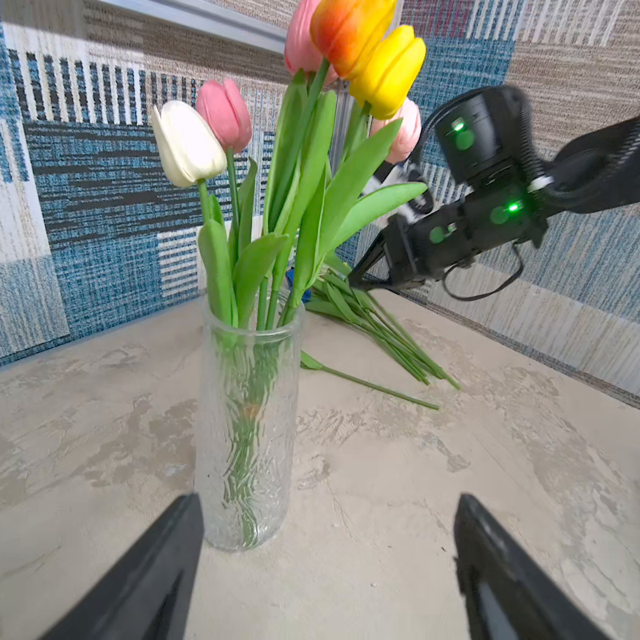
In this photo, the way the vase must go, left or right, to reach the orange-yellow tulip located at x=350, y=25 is right.
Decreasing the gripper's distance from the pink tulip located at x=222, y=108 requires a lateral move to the left.
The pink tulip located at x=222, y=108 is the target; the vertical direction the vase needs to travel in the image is up.
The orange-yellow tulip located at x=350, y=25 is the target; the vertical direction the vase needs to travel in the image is up.
